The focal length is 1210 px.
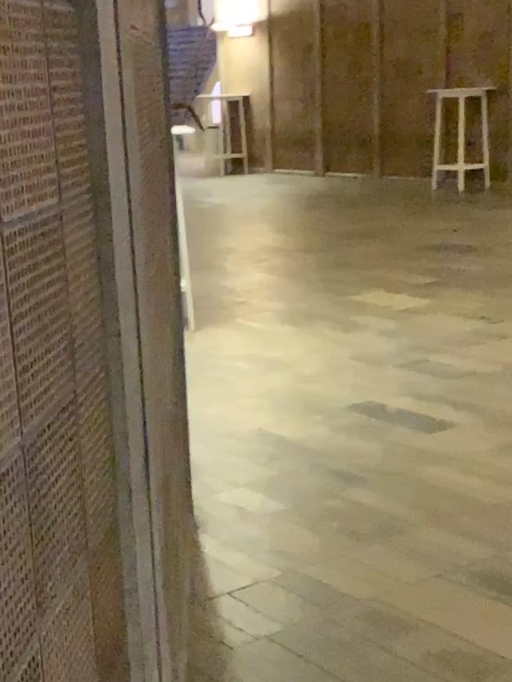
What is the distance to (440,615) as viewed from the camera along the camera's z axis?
10.9 ft

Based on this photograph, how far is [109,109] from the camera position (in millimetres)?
1782

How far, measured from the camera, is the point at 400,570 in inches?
143

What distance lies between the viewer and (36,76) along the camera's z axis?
1491 millimetres

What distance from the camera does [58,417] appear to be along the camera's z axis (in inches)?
62.0

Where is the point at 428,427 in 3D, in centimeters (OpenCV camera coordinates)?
(71, 36, 497)

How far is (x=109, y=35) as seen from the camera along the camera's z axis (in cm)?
179

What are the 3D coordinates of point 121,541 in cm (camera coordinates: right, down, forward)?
(-22, 32, 192)

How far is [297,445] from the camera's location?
4.79m

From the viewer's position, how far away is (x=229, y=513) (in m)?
4.10

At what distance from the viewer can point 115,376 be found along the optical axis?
187 cm
